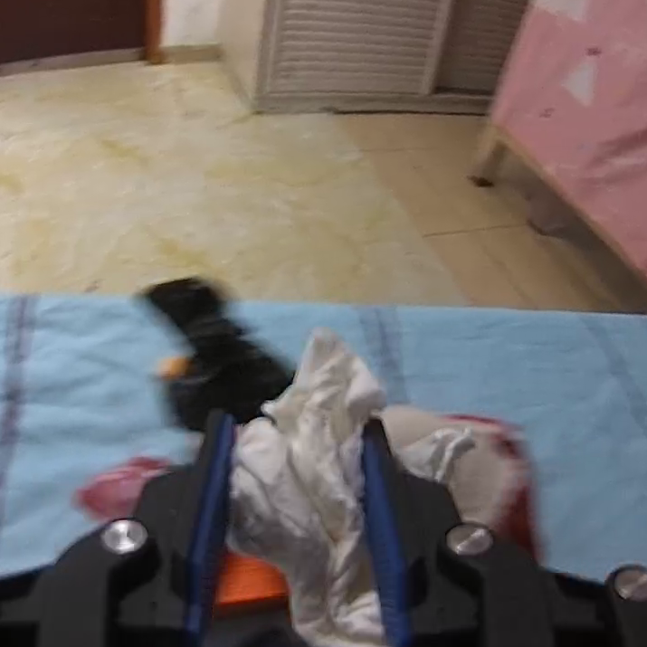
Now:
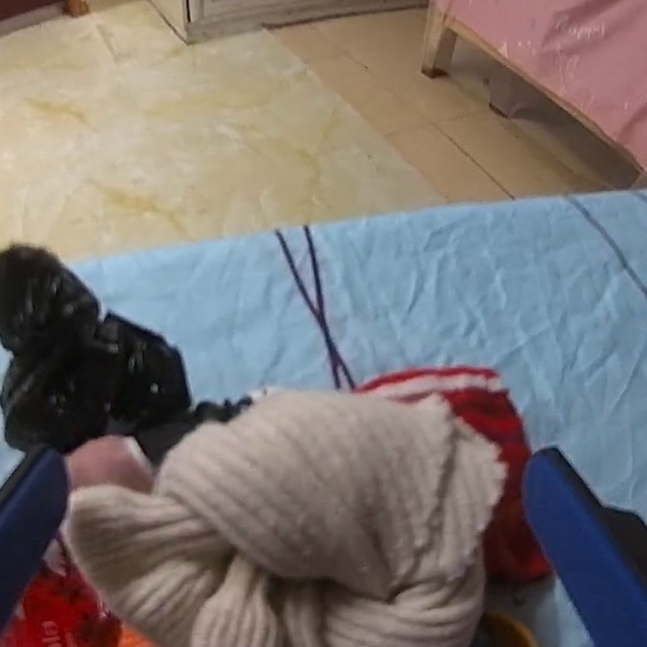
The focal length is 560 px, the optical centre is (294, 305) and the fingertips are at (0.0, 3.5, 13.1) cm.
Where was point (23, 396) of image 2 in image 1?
[192, 390]
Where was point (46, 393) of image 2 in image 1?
[209, 392]
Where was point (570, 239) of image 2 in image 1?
[585, 346]
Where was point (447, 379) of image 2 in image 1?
[486, 425]
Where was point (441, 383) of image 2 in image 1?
[482, 427]
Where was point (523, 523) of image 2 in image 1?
[523, 532]
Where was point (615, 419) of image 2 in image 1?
[596, 479]
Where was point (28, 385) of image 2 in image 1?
[199, 383]
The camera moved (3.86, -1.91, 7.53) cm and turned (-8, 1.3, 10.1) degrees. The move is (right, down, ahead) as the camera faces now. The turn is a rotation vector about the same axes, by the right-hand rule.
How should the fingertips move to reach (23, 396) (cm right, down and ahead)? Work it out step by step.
Same point in image 1: (192, 390)
Lens distortion: too large to triangulate
Estimated depth ≈ 14.7 cm
Right of the camera ≈ -7.9 cm
Down from the camera ≈ 2.7 cm
Offset = (right, down, depth) - fingertips = (-7.9, 2.7, 14.7) - (0.0, 3.5, 13.1) = (-7.9, -0.8, 1.6) cm
Between the fingers? no
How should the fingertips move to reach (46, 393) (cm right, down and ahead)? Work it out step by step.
Same point in image 1: (209, 392)
Lens distortion: too large to triangulate
Estimated depth ≈ 14.9 cm
Right of the camera ≈ -7.2 cm
Down from the camera ≈ 2.5 cm
Offset = (right, down, depth) - fingertips = (-7.2, 2.5, 14.9) - (0.0, 3.5, 13.1) = (-7.2, -1.0, 1.8) cm
Between the fingers? no
